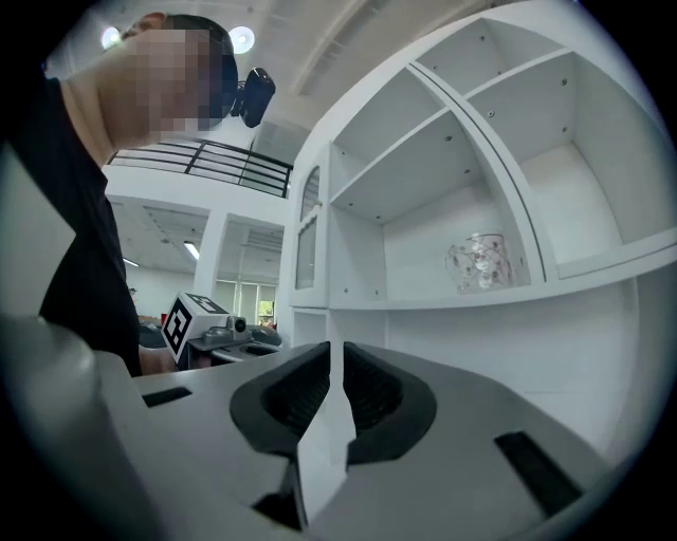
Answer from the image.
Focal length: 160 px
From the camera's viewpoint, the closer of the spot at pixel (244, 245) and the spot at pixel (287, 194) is the spot at pixel (287, 194).
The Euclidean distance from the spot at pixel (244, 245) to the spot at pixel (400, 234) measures 3050 millimetres.
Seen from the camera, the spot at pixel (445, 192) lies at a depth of 392 millimetres.
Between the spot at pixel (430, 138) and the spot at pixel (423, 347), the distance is 523 millimetres.
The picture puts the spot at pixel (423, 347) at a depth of 412 millimetres.
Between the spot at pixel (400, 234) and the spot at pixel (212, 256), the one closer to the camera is the spot at pixel (400, 234).
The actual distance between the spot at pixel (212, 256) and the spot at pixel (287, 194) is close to 1441 millimetres.
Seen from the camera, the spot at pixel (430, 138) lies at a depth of 242 millimetres.
